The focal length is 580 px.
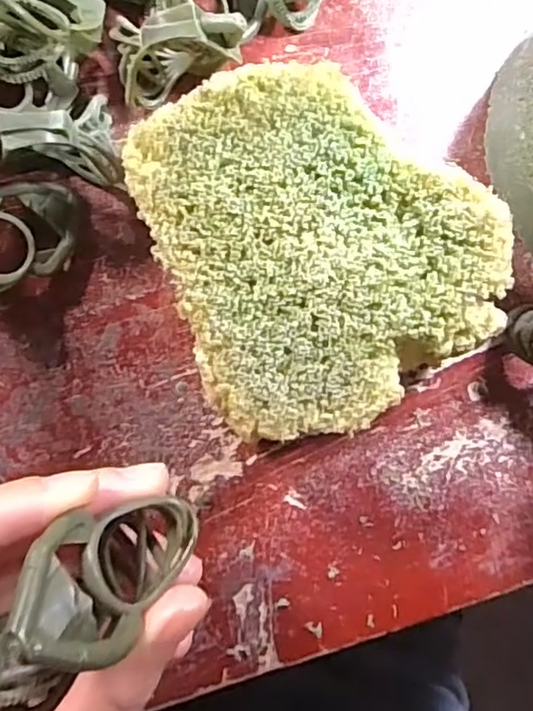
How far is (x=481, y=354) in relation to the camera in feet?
0.687

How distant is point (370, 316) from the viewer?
6.32 inches

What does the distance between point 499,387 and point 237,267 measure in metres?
0.116

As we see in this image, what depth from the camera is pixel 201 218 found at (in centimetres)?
15.3

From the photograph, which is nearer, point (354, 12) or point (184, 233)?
point (184, 233)

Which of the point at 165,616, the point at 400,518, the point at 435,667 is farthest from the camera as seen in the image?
the point at 435,667

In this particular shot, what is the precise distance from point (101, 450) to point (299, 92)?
12.7 centimetres

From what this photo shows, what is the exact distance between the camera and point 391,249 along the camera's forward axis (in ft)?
0.530

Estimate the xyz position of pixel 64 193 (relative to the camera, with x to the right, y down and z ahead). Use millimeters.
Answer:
(-63, -54, 183)

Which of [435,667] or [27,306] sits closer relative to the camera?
[27,306]

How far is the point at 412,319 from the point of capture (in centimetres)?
16.3

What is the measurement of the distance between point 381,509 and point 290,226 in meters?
0.108

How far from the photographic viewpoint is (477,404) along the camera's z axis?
0.692 feet

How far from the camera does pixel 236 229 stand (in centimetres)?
15.4

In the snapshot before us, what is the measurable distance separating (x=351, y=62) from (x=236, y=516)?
16.4 cm

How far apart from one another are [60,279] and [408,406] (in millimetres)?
125

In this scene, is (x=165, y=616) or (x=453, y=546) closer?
(x=165, y=616)

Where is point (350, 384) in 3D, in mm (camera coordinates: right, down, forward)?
(24, 6, 162)

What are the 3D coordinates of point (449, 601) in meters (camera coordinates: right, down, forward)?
(0.065, 0.081, 0.215)

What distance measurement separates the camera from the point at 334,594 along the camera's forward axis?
210mm

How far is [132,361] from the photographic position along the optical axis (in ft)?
0.642

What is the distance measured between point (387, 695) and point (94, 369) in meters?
0.273

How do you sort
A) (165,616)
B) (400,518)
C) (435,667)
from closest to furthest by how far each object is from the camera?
(165,616)
(400,518)
(435,667)
